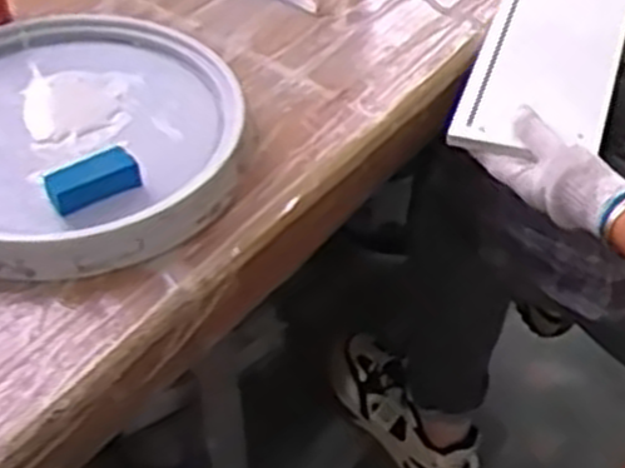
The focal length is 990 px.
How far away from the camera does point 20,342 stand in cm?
71.7

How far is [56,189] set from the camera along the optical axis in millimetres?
770

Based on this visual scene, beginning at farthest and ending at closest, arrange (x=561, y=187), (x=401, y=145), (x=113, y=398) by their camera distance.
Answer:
(x=401, y=145), (x=561, y=187), (x=113, y=398)

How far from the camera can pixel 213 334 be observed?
800 millimetres

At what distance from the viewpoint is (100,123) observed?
850 millimetres

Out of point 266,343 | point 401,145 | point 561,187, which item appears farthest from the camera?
point 266,343

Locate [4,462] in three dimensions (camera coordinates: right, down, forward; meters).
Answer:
(-0.198, 0.147, 0.645)

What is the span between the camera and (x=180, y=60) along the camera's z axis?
90.6 centimetres

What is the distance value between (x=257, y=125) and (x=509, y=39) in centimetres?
26.9

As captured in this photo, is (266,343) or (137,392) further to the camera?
(266,343)

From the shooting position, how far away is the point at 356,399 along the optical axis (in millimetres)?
1277

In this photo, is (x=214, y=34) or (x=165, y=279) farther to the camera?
(x=214, y=34)

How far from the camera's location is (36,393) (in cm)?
68.1

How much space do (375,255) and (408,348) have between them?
0.549 m

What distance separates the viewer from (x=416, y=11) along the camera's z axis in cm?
100.3

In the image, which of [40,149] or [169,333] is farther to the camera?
[40,149]

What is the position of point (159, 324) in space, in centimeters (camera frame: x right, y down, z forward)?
(-11.0, 6.6, 72.5)

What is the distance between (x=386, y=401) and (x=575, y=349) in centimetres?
51.9

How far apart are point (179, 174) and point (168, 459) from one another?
0.780m

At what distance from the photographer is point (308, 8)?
3.274ft

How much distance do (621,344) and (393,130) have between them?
0.954ft

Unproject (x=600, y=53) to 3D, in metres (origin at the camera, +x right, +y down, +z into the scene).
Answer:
(0.274, -0.172, 0.939)

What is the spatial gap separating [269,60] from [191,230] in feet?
0.767
